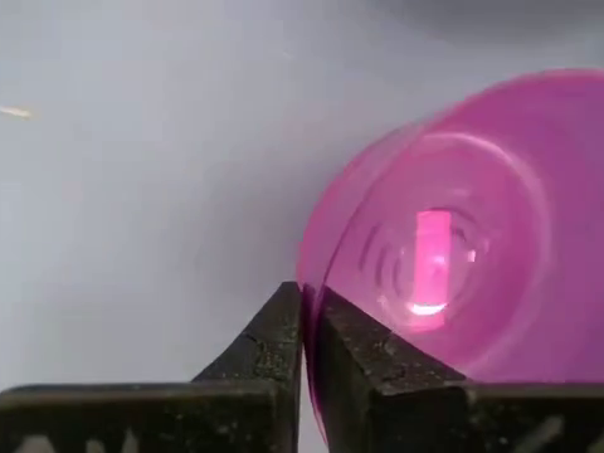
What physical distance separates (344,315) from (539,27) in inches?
6.25

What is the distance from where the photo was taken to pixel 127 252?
0.139 m

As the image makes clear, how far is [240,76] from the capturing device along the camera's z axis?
0.141m

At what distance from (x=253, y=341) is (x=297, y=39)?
0.376 ft

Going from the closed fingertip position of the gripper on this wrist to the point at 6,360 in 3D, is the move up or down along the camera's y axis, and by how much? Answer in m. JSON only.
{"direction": "down", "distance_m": 0.027}

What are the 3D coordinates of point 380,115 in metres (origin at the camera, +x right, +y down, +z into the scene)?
(0.030, -0.042, 0.159)

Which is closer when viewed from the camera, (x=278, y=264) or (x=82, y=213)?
(x=82, y=213)

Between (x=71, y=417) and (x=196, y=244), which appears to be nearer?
(x=71, y=417)

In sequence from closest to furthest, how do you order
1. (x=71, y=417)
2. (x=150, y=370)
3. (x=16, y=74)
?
(x=71, y=417), (x=16, y=74), (x=150, y=370)

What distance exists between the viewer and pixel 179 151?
139 mm

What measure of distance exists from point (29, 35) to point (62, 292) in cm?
8.4

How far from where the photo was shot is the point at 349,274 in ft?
0.466

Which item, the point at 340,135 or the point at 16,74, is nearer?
the point at 16,74

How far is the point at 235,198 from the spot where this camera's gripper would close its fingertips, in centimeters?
5.4

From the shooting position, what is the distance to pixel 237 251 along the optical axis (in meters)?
0.150

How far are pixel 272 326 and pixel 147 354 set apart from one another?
91 mm

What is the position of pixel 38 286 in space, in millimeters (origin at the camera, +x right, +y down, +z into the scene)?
(-91, 21, 132)

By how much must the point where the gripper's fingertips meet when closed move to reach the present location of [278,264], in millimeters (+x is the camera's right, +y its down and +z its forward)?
(-10, -6, 46)

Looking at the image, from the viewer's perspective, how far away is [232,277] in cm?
15.1

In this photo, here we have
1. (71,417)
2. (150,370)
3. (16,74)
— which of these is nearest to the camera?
(71,417)

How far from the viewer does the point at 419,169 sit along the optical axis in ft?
0.455

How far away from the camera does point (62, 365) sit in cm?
13.8

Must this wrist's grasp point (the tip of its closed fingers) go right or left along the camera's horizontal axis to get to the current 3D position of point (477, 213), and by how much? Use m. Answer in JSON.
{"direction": "right", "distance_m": 0.061}

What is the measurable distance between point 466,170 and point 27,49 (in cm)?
14.8

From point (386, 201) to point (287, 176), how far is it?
37 millimetres

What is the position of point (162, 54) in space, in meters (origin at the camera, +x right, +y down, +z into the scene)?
(-0.047, -0.058, 0.133)

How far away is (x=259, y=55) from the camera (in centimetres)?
14.2
